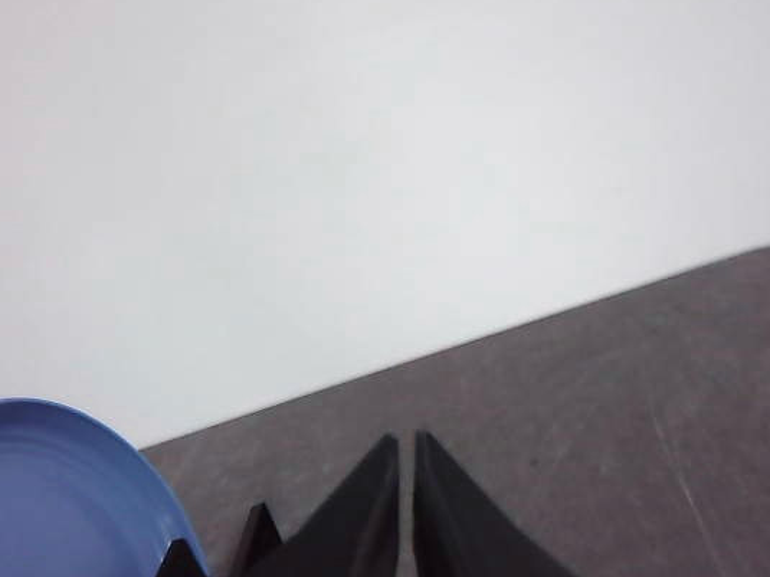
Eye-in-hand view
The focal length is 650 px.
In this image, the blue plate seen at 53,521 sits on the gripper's left.
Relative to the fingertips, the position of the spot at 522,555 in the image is lower.
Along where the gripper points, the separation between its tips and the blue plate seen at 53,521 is 0.198 m.
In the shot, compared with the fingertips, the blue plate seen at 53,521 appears lower.
